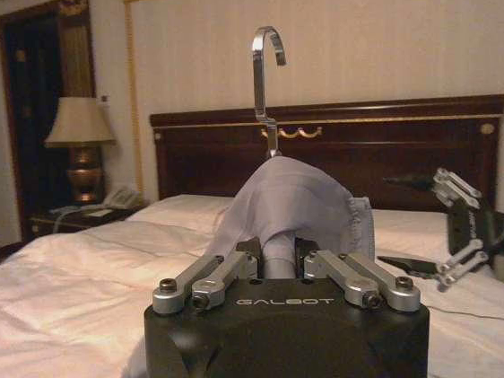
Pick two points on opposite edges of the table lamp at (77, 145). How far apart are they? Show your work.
Real size ≈ 58.9 cm
Edge pixels: (69, 181), (90, 97)
Size in the image = √((90 - 69)² + (181 - 97)²) = 87 px
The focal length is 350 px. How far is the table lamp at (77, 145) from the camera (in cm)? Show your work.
Depth = focal length · real size / size in the image = 350 · 58.9 / 87 = 237.0 cm
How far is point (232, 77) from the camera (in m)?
2.121
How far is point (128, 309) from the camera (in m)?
0.967
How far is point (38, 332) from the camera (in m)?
0.902
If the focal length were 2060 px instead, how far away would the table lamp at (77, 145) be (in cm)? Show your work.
Depth = focal length · real size / size in the image = 2060 · 58.9 / 87 = 1394.6 cm
